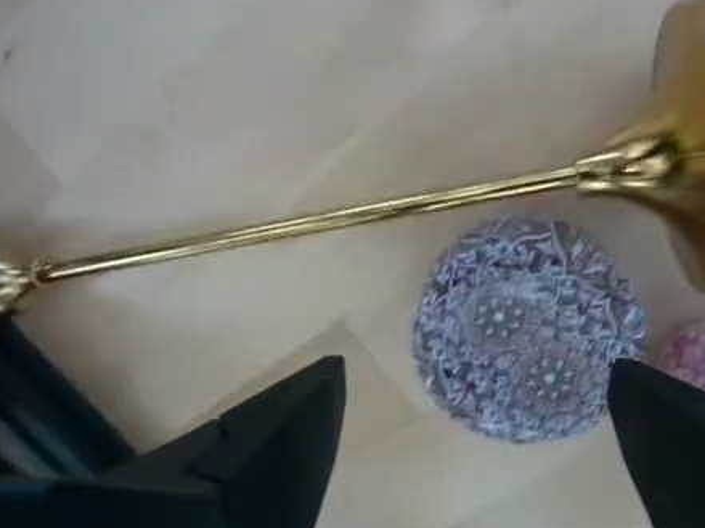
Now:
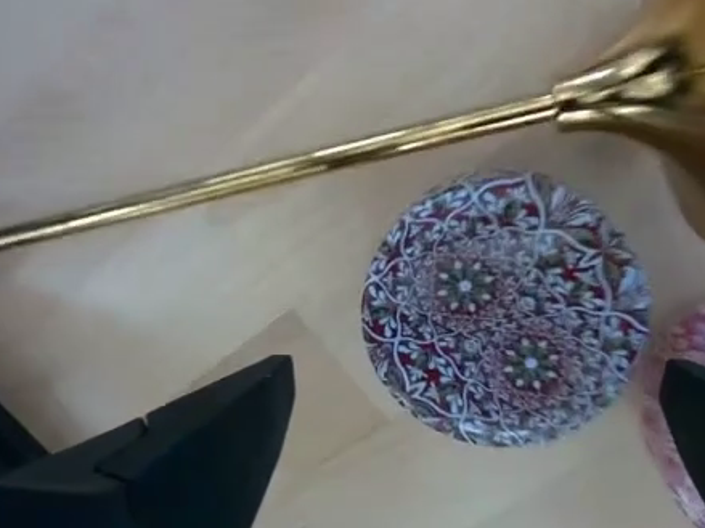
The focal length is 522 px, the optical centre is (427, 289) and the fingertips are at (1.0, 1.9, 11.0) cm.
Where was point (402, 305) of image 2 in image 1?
[447, 331]
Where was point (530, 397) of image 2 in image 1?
[548, 405]
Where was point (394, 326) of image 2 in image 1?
[440, 347]
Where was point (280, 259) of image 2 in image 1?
[331, 280]
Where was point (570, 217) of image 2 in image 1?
[587, 266]
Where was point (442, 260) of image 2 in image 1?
[481, 297]
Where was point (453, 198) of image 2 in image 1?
[492, 249]
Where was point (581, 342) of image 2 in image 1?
[591, 363]
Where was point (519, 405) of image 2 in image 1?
[539, 411]
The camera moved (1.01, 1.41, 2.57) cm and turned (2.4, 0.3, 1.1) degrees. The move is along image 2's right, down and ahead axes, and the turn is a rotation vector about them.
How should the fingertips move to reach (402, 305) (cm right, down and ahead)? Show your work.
Match in image 1: (447, 331)
Lens distortion: small
With the camera's turn undone = (447, 331) rotated by (-2.4, -0.3, -1.1) degrees = (445, 353)
Parallax in y = 353 - 305 = 48 px
Pixels from centre = 353 - 289 = 64 px
Depth = (focal length * move down - pixels from centre * move ahead) / parallax = (522 * 1.41 - 64 * 2.57) / 48 = (736.02 - 164.48) / 48 = 571.54 / 48 = 11.9 cm
Right of the camera = (x - centre x) * depth / focal length = (402 - 427) * 11.9 / 522 = -0.6 cm
Down from the camera = (y - centre y) * depth / focal length = (305 - 289) * 11.9 / 522 = 0.4 cm
Offset = (right, down, depth) - fingertips = (-0.6, 0.4, 11.9) - (1.0, 1.9, 11.0) = (-1.6, -1.5, 0.9) cm
Is that point where the fingertips would close? maybe
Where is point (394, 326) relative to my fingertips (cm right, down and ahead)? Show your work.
Match in image 1: (440, 347)
Lens distortion: small
With the camera's turn undone = (440, 347) rotated by (-2.4, -0.3, -1.1) degrees = (439, 369)
Parallax in x = 439 - 394 = 45 px
Pixels from centre = 439 - 427 = 12 px
Depth = (focal length * move right - pixels from centre * move ahead) / parallax = (522 * 1.01 - 12 * 2.57) / 45 = (527.22 - 30.84) / 45 = 496.38 / 45 = 11.0 cm
Right of the camera = (x - centre x) * depth / focal length = (394 - 427) * 11.0 / 522 = -0.7 cm
Down from the camera = (y - centre y) * depth / focal length = (326 - 289) * 11.0 / 522 = 0.8 cm
Offset = (right, down, depth) - fingertips = (-0.7, 0.8, 11.0) - (1.0, 1.9, 11.0) = (-1.7, -1.1, 0.0) cm
Is that point where the fingertips would close? maybe
